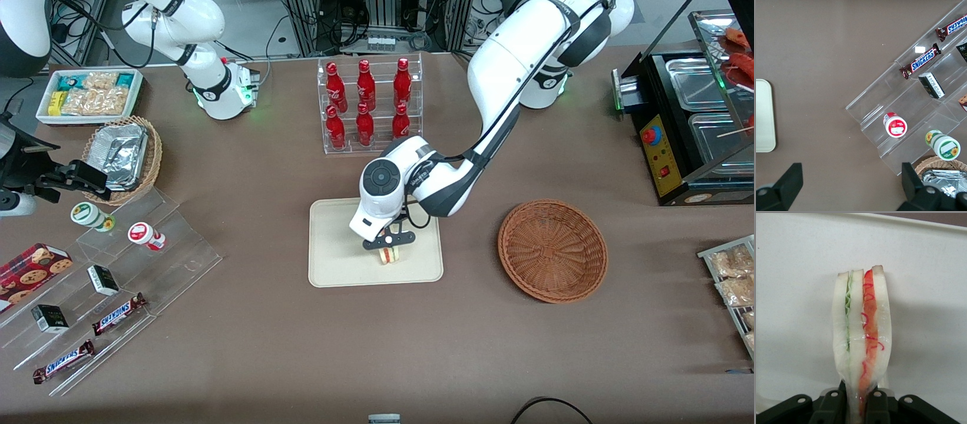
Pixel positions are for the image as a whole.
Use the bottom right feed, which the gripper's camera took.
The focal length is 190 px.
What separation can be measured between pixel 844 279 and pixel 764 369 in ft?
0.584

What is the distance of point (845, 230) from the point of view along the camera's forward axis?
205 mm

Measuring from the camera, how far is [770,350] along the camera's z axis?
0.247 meters

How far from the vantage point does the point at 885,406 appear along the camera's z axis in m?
0.102

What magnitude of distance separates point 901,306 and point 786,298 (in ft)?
0.451

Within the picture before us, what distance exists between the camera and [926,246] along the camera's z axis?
0.660 ft

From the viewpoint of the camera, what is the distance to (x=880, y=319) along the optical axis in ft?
0.488

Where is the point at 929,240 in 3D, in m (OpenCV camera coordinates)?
(0.075, -0.086, 0.199)

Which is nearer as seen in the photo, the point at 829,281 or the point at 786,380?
the point at 829,281

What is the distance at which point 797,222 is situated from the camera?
20.7cm

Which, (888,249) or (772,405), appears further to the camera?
(772,405)

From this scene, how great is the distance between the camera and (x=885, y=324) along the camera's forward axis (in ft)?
0.484

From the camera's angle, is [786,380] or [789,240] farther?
[786,380]

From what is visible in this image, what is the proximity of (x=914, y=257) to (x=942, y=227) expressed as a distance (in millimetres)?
42

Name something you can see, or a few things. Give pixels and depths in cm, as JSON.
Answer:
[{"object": "sandwich", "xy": [863, 342], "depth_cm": 14.2}]

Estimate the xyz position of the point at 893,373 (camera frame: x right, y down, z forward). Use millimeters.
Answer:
(43, 73, 243)

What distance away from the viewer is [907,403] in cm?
10.4

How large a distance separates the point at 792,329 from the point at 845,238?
0.128 meters
